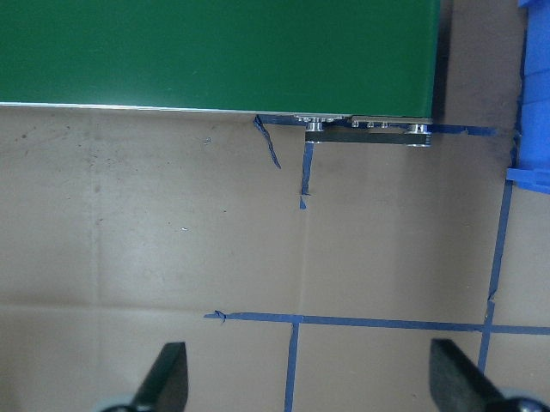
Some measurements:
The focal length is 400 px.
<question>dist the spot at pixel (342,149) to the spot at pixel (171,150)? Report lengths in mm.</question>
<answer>Roughly 198 mm.</answer>
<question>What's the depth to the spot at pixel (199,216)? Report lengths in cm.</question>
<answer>Roughly 47.4 cm.</answer>
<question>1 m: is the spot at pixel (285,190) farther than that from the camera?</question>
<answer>No.</answer>
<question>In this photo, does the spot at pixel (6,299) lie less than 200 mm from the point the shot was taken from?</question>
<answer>No.</answer>
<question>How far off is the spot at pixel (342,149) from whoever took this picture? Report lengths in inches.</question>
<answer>Roughly 18.2 in.</answer>
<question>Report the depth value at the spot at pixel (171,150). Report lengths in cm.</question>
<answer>Roughly 46.3 cm.</answer>
